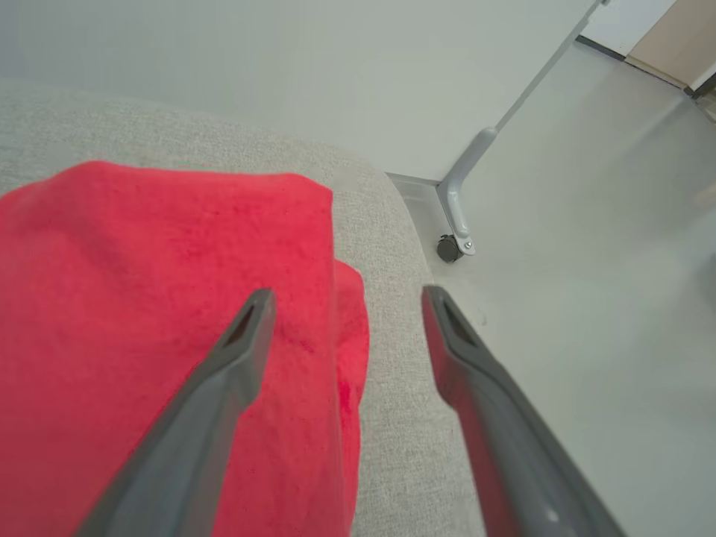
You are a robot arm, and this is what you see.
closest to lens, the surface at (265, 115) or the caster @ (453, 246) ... The surface at (265, 115).
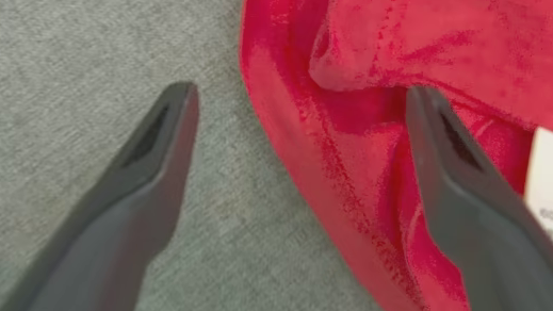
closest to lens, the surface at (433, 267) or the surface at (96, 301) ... The surface at (96, 301).
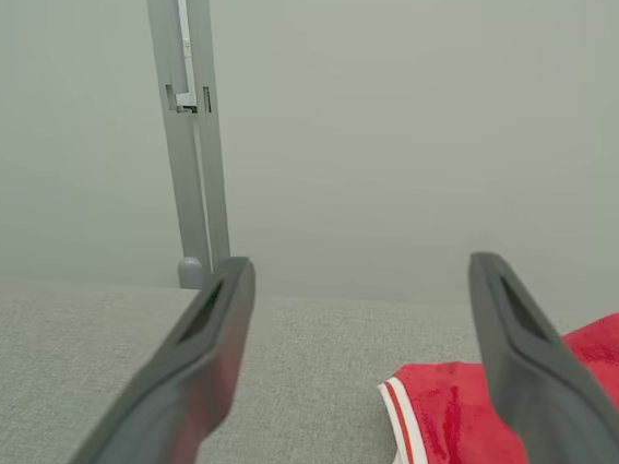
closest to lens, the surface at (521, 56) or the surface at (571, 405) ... The surface at (571, 405).
